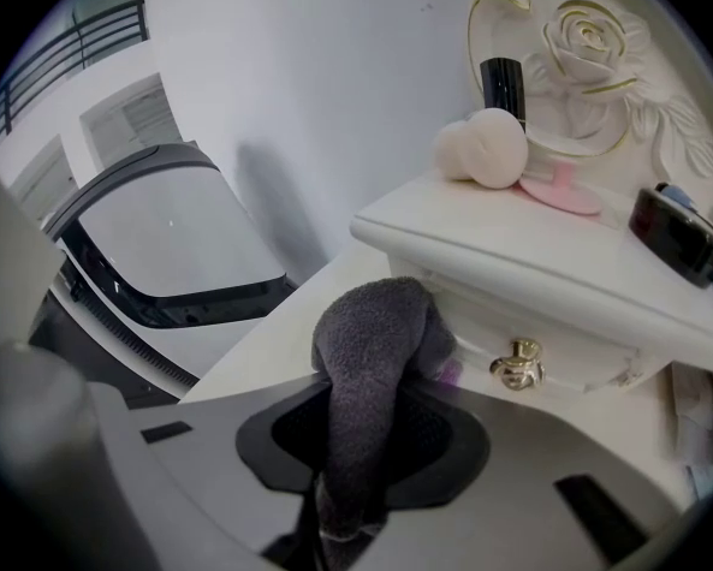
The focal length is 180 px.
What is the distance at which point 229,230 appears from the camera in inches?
11.91

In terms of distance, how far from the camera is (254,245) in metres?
0.358

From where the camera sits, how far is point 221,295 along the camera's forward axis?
0.296 metres

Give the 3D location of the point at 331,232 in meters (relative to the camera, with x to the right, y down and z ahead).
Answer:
(-0.057, -0.119, 0.398)

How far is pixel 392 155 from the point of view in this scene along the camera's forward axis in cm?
20.0

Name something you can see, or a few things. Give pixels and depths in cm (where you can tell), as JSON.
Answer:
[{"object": "small drawer", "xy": [565, 322]}, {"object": "grey cloth", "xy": [373, 339], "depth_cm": 8.5}]

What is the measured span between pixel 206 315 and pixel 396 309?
33.8 centimetres

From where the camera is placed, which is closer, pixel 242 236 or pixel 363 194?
pixel 363 194

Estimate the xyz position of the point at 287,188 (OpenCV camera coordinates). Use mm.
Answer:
(-166, -234, 396)

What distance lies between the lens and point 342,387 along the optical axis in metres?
0.076

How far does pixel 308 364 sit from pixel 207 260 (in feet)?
0.918

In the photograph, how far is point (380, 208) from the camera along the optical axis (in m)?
0.088

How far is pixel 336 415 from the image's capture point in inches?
2.84

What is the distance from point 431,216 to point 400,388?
3.01 inches

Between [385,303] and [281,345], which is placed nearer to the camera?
[385,303]

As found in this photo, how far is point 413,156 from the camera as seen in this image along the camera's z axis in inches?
7.27

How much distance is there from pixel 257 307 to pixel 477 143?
0.408 metres

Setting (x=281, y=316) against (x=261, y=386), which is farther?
(x=281, y=316)
